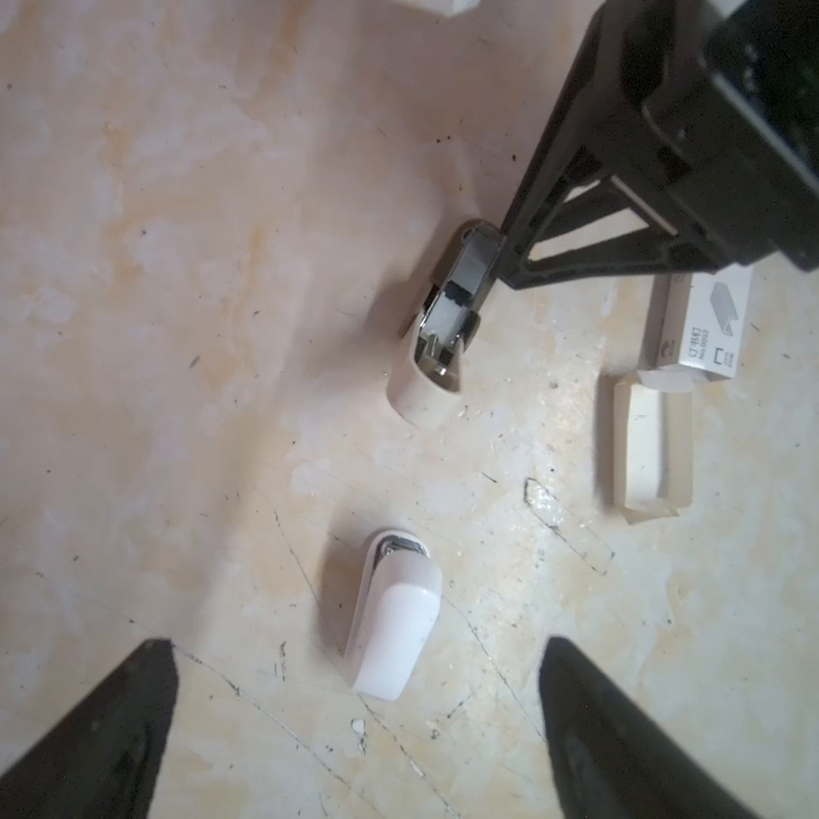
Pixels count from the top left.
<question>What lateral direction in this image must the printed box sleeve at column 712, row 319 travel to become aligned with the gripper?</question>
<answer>Left</answer>
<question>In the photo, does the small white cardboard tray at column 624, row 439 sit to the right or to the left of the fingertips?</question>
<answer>Right</answer>
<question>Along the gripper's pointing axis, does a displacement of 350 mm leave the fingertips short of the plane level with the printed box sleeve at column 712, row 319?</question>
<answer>No</answer>
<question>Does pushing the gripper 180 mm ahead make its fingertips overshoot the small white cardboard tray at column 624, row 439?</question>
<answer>Yes</answer>
